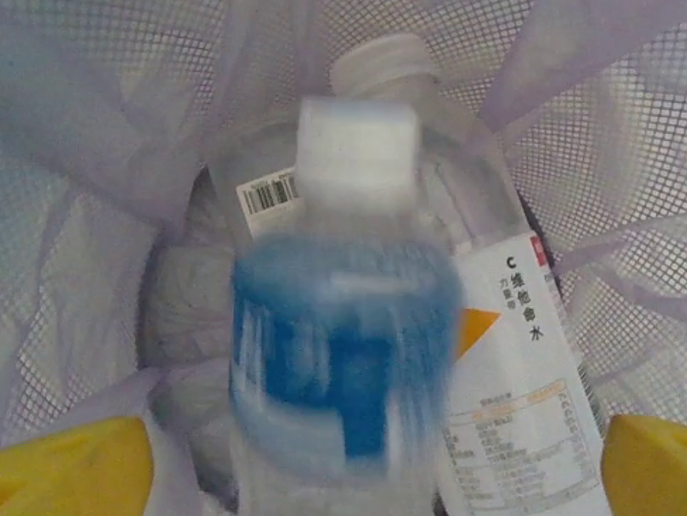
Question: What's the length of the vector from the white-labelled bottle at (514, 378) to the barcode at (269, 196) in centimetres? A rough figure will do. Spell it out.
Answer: Twelve centimetres

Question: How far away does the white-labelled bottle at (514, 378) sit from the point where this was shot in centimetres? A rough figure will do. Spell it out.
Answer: Seventeen centimetres

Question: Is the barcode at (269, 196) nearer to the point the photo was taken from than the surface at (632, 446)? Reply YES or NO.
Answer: NO

